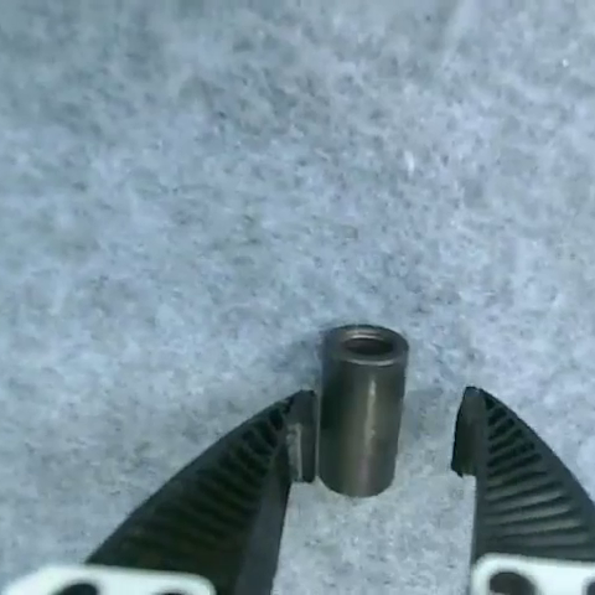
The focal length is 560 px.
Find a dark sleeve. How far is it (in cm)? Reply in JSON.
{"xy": [363, 410], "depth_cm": 10.6}
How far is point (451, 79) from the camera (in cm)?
10.4
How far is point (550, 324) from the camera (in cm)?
12.3
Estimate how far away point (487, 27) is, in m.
0.101
